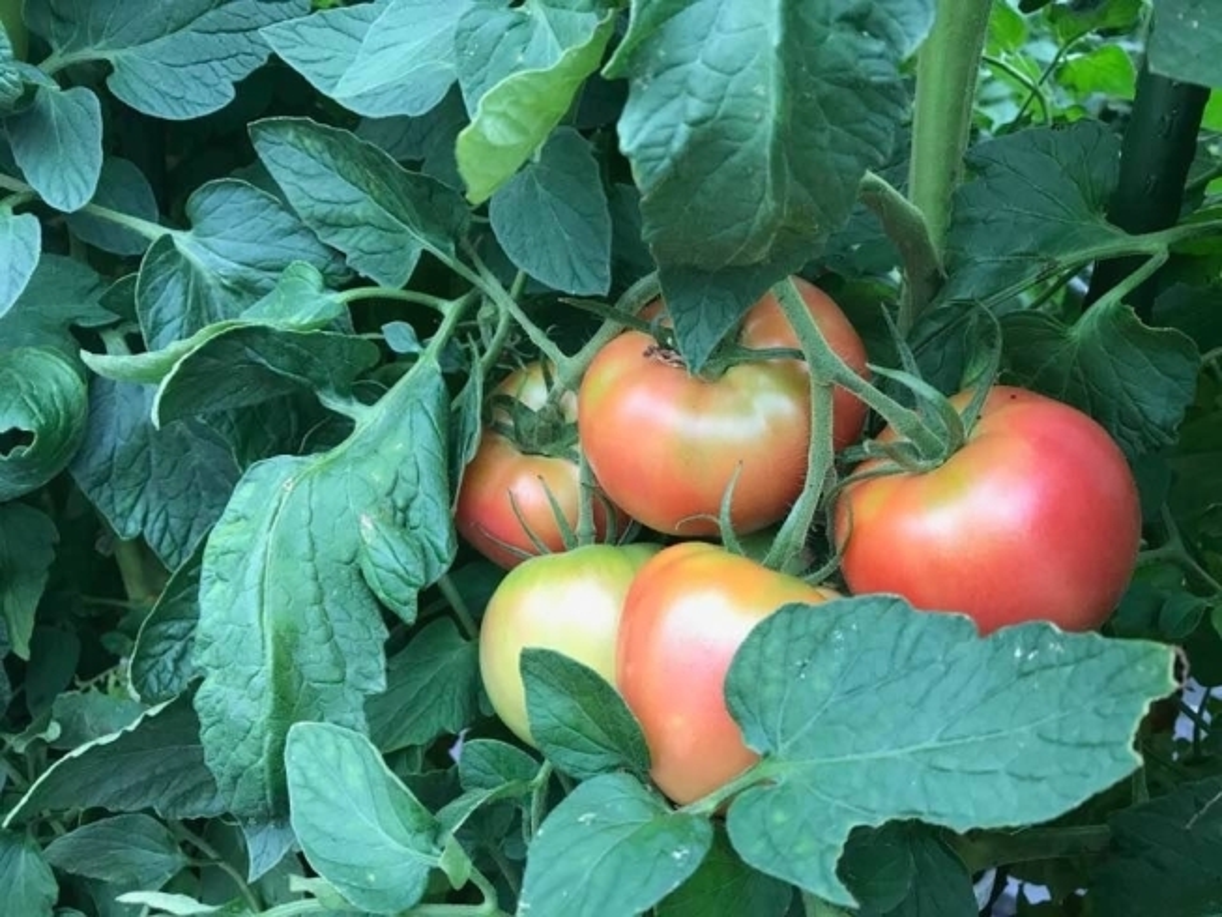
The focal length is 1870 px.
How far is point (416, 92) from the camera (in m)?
0.546
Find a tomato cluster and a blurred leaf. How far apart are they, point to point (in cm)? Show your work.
Tomato cluster: at (751, 451), depth ~ 48.7 cm
Blurred leaf: at (1106, 369), depth ~ 53.6 cm
Gap in the image plane ~ 10.9 cm
Depth gap = 53.6 - 48.7 = 4.9 cm
Straight-line distance = sqrt(gap in the image plane**2 + depth gap**2) = sqrt(10.9**2 + 4.9**2) = 12.0 cm
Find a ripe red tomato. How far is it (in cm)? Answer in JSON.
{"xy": [1003, 521], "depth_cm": 45.8}
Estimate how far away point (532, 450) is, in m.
0.546
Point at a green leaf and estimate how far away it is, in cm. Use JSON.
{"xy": [311, 586], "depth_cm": 51.8}
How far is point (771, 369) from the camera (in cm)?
49.1
